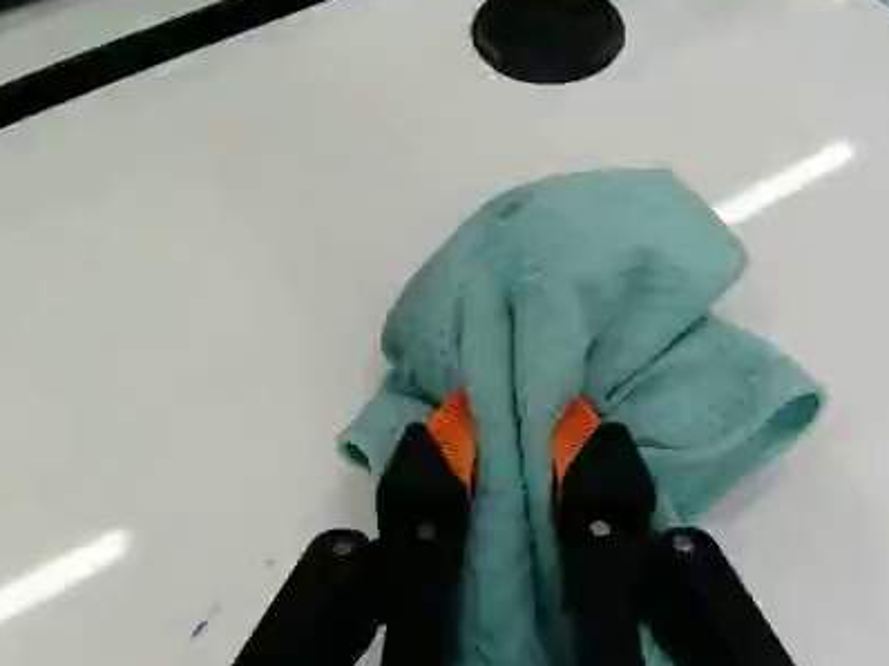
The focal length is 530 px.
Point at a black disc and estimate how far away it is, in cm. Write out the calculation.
Pixel: (546, 30)
Endpoints: (472, 32), (624, 32)
Size in pixels = 624 - 472 = 152 px
Real size ≈ 9.0 cm
Distance = focal length * real size / size in pixels = 530 * 9.0 / 152 = 31.4 cm
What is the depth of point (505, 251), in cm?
16.2
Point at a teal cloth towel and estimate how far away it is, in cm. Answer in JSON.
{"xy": [575, 287], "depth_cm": 15.8}
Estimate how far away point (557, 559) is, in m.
0.123
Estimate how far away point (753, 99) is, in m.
0.291
